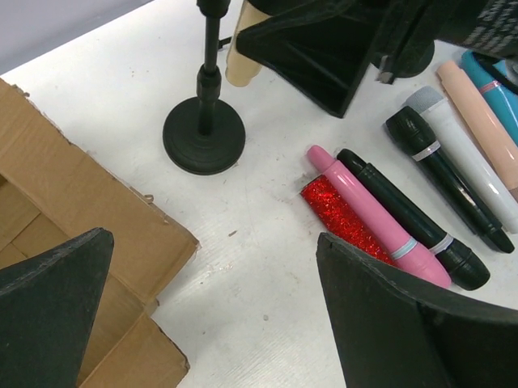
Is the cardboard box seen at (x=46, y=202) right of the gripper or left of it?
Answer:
It's left for the cardboard box seen at (x=46, y=202).
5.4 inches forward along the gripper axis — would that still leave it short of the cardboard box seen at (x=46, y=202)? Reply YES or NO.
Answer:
NO
